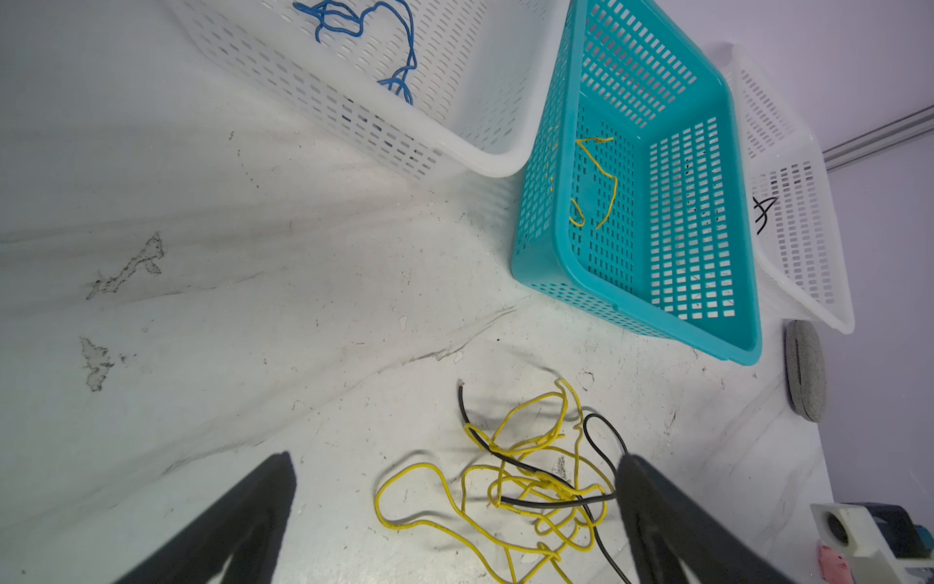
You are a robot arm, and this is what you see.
Query: Someone wants to drag the teal basket near (659,272) to the white basket near (484,43). Do they drag it right or left in the picture?
Result: left
Query: Which direction on screen, down or up, brings the teal basket near (659,272) to the white basket near (484,43)?
Result: up
Query: Is a 56 cm forward movement of the gripper going to undershoot the teal basket near (659,272) with the fingertips?
Result: No.
